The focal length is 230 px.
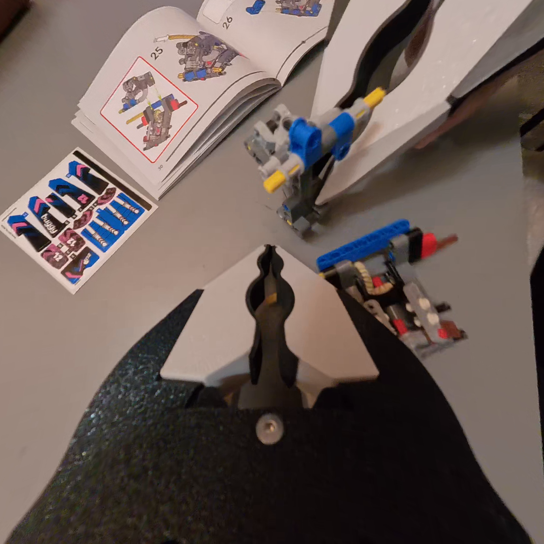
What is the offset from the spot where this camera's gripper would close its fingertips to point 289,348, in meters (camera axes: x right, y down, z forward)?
(0.005, 0.039, -0.081)

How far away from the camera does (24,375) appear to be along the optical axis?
13.7 centimetres

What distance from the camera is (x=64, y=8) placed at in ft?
0.691

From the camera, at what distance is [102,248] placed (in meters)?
0.156

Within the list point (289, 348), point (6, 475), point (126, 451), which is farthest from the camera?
point (6, 475)

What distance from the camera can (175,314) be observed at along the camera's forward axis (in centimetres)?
8.4

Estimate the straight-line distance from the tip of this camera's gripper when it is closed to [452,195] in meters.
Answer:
0.132

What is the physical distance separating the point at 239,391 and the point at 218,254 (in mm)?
86

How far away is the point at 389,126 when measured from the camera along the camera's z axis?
0.096 metres

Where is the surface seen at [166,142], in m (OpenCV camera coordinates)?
(-0.076, -0.093, 0.164)

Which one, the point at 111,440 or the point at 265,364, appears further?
the point at 265,364

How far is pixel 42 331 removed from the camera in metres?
0.143

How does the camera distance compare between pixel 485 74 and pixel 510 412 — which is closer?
pixel 485 74

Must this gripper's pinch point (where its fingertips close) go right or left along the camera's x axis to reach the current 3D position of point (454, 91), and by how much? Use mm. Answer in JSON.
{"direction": "right", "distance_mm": 67}

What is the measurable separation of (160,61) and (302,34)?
114 millimetres

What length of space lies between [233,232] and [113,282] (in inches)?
3.34

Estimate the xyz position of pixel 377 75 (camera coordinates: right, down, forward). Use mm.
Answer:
(54, -100, 116)

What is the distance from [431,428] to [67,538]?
72mm

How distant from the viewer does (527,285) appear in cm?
14.4

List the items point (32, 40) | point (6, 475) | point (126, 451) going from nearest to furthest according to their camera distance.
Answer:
point (126, 451)
point (6, 475)
point (32, 40)

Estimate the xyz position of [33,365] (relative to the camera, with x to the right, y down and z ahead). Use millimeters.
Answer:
(-145, 57, 139)

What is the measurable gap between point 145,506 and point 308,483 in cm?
2.9

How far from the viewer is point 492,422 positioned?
0.416 ft

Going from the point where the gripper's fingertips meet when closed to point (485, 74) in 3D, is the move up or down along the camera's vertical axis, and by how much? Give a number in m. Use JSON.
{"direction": "up", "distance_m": 0.054}

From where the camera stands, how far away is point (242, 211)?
0.161 meters

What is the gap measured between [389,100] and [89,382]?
0.213m

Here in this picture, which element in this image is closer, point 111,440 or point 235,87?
point 111,440
